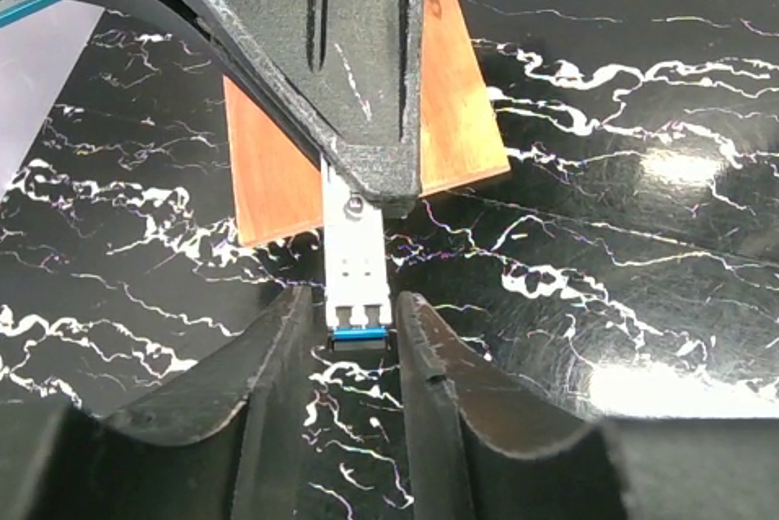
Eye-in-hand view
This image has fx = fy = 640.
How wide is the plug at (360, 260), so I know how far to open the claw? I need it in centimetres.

1.4 cm.

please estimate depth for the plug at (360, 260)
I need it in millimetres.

139 mm.

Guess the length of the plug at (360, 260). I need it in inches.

1.3 in.

